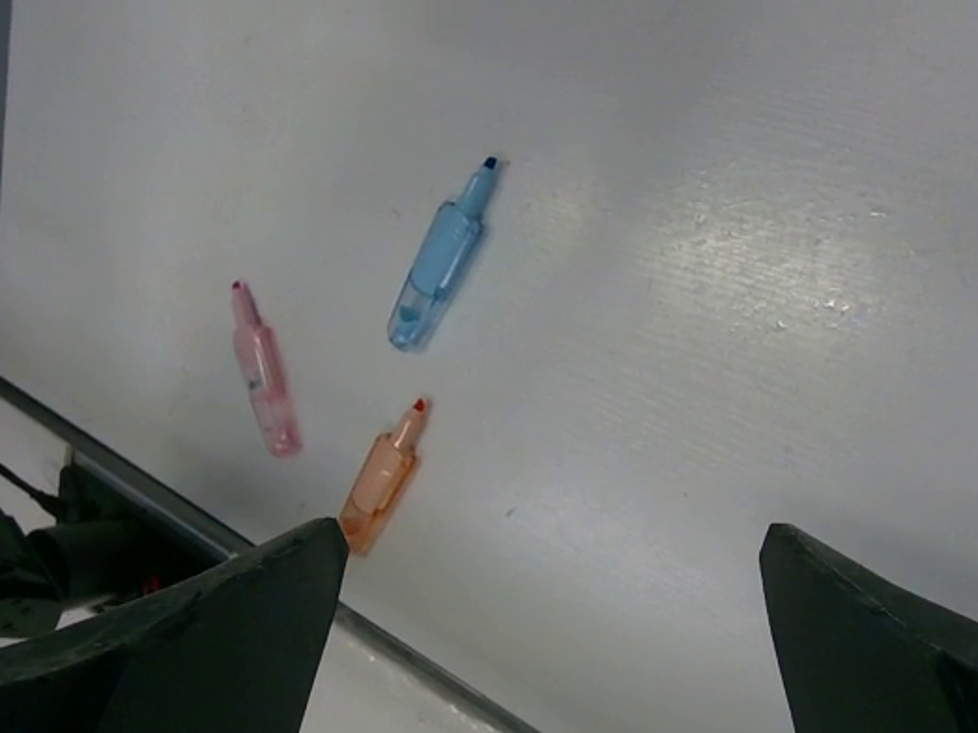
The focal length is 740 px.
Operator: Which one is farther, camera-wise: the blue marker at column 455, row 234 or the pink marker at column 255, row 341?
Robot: pink marker
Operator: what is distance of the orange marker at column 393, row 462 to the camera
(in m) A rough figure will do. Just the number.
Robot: 0.41
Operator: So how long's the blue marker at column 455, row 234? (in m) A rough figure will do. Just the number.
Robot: 0.11
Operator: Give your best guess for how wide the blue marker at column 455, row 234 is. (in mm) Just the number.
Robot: 27
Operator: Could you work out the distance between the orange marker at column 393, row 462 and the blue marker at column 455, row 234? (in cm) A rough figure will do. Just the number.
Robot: 13
